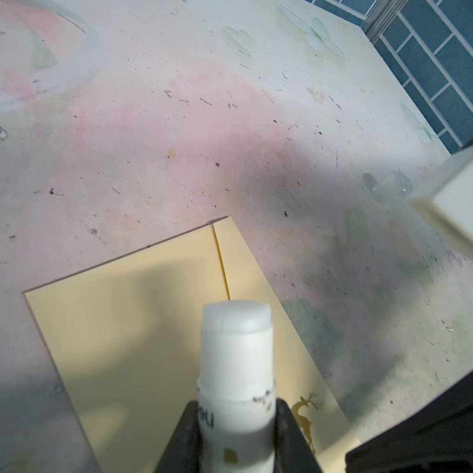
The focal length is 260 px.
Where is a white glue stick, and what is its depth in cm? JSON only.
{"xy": [248, 455], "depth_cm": 7.3}
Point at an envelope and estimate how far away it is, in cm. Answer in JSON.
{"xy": [119, 316], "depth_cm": 11.9}
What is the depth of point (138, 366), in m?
0.115
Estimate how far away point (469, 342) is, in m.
0.243
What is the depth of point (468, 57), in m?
0.467
